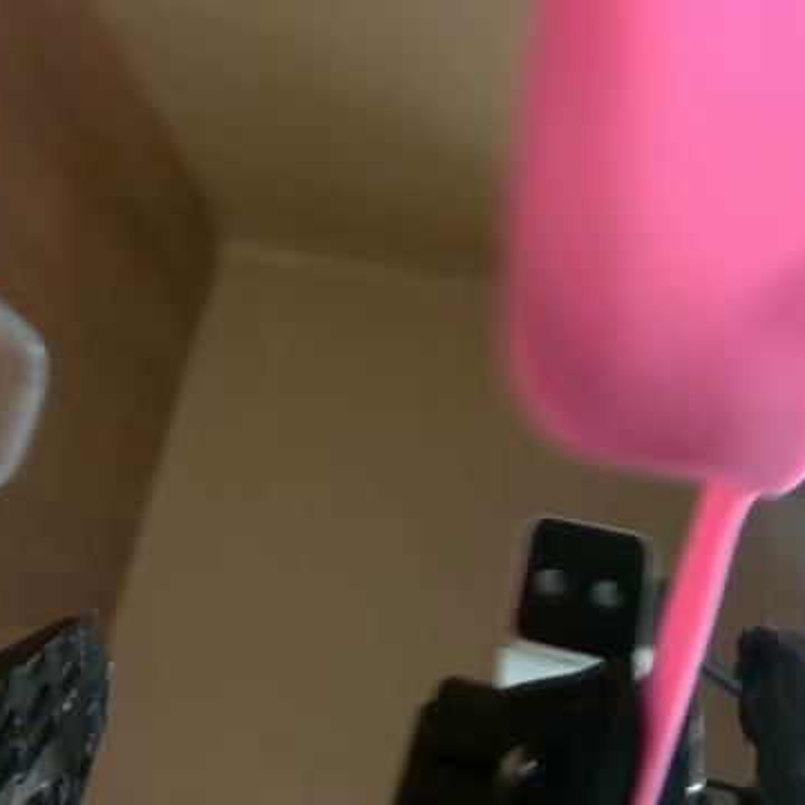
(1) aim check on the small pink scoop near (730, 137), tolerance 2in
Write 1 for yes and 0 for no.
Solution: 0
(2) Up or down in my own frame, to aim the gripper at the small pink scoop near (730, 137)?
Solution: up
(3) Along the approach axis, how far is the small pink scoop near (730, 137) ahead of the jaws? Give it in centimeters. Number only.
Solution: 3.3
